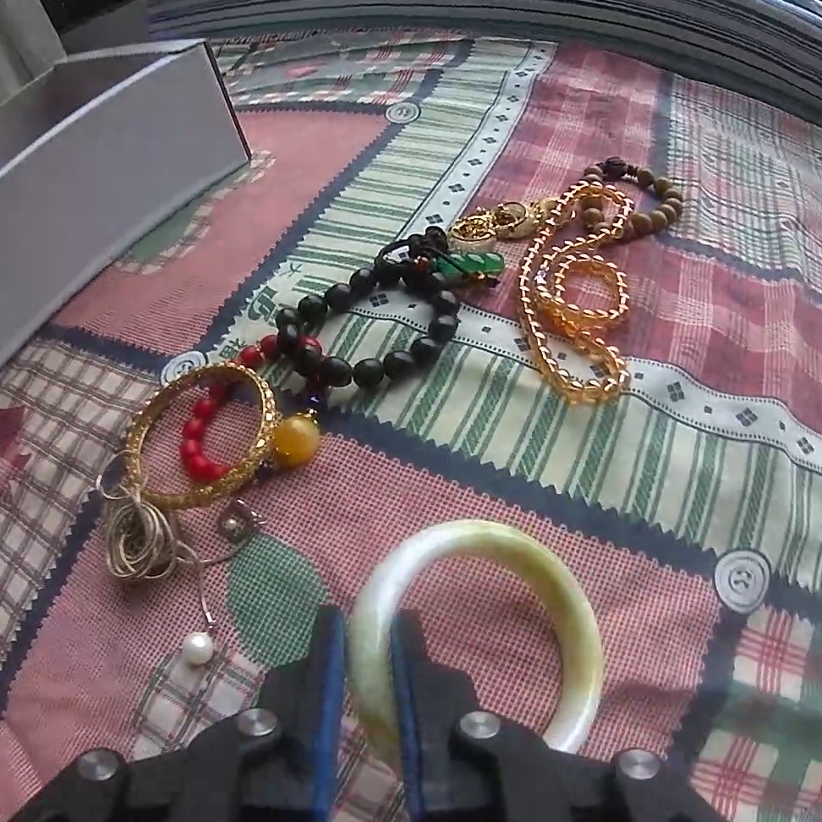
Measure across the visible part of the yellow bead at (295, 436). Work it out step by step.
Physical size ≈ 1.9 cm
Endpoints: (295, 414), (295, 466)
Size in the image = 466 - 414 = 52 px
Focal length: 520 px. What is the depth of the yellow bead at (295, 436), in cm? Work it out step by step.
Depth = focal length × physical size / size in the image = 520 × 1.9 / 52 = 19.0 cm
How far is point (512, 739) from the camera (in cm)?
7.5
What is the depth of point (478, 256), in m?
0.215
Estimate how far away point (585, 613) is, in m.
0.145
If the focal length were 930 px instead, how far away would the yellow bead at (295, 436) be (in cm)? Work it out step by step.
Depth = focal length × physical size / size in the image = 930 × 1.9 / 52 = 34.0 cm
